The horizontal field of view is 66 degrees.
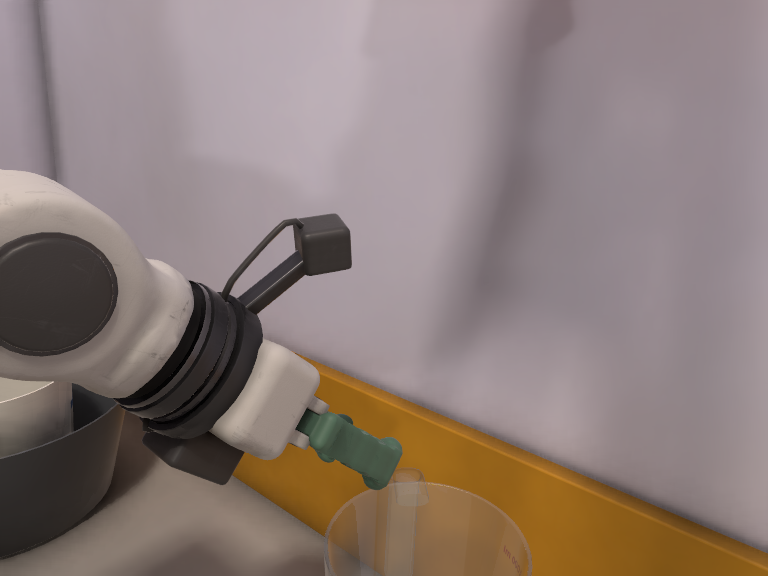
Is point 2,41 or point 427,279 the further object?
point 2,41

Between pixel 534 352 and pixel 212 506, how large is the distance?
37.6 centimetres

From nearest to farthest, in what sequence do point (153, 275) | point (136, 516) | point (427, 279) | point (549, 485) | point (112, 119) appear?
point (153, 275), point (549, 485), point (427, 279), point (136, 516), point (112, 119)

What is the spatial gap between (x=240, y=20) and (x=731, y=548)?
523mm

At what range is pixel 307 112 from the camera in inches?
19.09

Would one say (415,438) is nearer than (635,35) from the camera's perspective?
No

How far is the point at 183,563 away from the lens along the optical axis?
516 mm

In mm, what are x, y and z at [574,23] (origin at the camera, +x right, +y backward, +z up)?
(108, -337, 150)

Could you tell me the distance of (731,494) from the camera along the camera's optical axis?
332 millimetres

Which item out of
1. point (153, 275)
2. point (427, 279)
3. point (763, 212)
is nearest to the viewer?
point (153, 275)

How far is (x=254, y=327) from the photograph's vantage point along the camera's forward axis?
0.27 m

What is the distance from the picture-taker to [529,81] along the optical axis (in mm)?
361

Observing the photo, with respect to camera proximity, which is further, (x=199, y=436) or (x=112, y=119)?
(x=112, y=119)

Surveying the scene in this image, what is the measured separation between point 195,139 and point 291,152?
0.14 meters

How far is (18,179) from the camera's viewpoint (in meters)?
0.21

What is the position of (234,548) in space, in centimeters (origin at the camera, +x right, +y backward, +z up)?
(-13.4, -53.6, -23.4)

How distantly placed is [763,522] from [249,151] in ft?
1.53

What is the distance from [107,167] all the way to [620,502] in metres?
0.65

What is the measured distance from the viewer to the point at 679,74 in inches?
12.15

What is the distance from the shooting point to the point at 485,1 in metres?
0.37

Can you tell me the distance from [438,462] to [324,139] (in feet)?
0.88

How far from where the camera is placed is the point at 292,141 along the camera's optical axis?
503 mm

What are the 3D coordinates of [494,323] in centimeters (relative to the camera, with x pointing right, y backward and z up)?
(7.6, -40.9, -2.4)
